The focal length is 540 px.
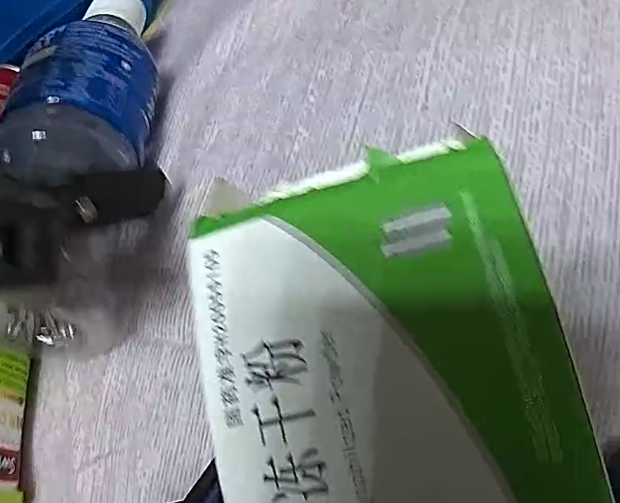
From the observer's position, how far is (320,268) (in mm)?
100

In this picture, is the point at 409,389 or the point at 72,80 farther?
the point at 72,80

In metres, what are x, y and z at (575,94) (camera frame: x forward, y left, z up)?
(0.141, -0.076, 0.049)

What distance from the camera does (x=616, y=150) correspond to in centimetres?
12.9

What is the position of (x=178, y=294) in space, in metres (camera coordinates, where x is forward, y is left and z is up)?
(0.180, 0.045, -0.014)

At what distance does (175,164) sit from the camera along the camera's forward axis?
20.6 cm

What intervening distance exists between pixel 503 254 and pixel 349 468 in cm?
4.6

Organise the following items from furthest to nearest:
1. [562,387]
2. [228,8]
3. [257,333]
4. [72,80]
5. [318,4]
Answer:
[228,8] > [318,4] > [72,80] > [257,333] > [562,387]

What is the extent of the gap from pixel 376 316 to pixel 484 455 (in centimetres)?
3.0

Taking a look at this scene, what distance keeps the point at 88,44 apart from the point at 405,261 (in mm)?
167

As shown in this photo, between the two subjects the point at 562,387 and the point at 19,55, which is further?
the point at 19,55

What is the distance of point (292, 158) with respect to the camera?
0.586 feet

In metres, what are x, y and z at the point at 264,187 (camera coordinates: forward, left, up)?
(0.179, 0.015, 0.021)

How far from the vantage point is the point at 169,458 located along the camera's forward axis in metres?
0.158

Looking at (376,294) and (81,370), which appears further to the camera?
(81,370)

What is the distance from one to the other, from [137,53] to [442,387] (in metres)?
0.184

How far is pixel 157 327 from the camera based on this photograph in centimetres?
17.9

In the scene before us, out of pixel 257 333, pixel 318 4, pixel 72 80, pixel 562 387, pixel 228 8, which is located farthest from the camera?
pixel 228 8

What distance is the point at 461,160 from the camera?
0.307 ft

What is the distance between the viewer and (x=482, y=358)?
0.084m

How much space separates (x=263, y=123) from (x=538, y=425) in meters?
0.145

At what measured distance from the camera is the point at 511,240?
0.086 meters

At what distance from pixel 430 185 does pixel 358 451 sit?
0.160 ft
